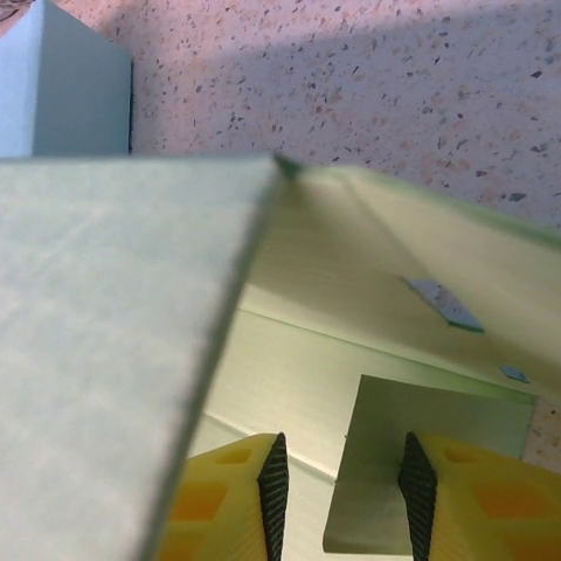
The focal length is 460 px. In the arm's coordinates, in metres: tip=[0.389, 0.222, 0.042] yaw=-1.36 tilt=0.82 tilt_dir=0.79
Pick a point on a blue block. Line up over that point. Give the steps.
Blue block: at (48, 90)
Where the gripper would land: (360, 451)
Gap right in the image ≈ -0.126 m
Gap up in the image ≈ 0.124 m
Image right, in the arm's axes = (cos(yaw), sin(yaw)) = (cos(-1.36), sin(-1.36)) = (0.209, -0.978)
Image up, in the arm's axes = (-sin(yaw), cos(yaw)) = (0.978, 0.209)
Move = gap right × image right + gap up × image up = -0.126 × (0.209, -0.978) + 0.124 × (0.978, 0.209) = (0.095, 0.149) m
Target = tip + move = (0.389, 0.222) + (0.095, 0.149) = (0.484, 0.371) m
Length of the move = √(0.095² + 0.149²) = 0.177 m
Already lined up (within 0.02 m)? 0.177 ≥ 0.02, so no
